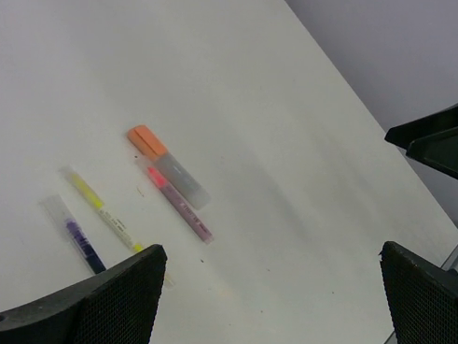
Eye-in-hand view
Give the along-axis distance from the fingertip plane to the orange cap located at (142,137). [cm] 23.3 centimeters
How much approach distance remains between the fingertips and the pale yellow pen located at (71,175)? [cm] 16.5 centimeters
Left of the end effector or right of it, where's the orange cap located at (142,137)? left
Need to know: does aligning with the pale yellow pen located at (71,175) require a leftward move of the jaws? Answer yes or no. yes
